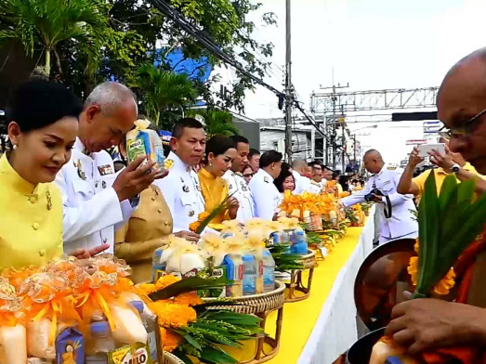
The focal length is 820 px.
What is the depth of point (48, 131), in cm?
182.5
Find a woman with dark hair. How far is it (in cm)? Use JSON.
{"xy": [20, 184], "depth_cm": 189.1}
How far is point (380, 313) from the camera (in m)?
1.670
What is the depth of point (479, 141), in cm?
146.2
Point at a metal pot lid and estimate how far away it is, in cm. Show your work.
Pixel: (383, 281)
Endpoints: (365, 324), (401, 239)
Apparent size = √((401 − 365)² + (324 − 239)²) = 92 px
True size ≈ 19.4 cm
Depth = focal length × true size / apparent size = 820 × 19.4 / 92 = 172.9 cm
